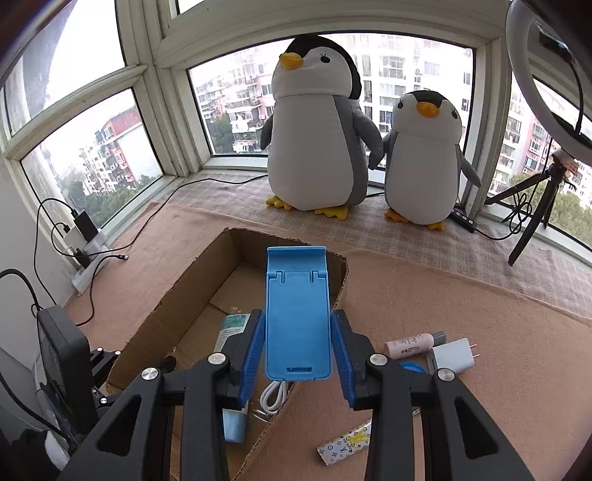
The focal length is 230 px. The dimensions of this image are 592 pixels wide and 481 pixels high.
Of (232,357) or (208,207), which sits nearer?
(232,357)

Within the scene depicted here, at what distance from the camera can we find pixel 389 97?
30.9cm

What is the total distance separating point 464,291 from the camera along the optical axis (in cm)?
24.3

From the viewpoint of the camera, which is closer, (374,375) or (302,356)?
(374,375)

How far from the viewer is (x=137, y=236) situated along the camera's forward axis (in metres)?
0.425

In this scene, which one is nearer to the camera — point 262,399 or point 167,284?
point 262,399

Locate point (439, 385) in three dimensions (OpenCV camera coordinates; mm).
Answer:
(48, 44, 58)

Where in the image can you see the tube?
[230, 329]

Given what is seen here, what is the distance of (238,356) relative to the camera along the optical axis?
8.0cm

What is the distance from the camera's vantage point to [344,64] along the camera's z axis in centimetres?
23.4

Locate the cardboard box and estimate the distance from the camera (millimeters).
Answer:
[177,314], 241 millimeters

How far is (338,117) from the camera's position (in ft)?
0.903

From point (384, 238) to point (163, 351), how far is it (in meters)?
0.343

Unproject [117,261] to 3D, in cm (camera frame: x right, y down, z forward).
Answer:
(-38.4, 1.1, 37.9)

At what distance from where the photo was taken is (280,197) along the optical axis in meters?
0.395

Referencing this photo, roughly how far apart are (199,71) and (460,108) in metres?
0.592

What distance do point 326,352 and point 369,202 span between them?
0.344m

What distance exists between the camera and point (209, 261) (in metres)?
0.270

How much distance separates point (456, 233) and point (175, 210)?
1.868 feet
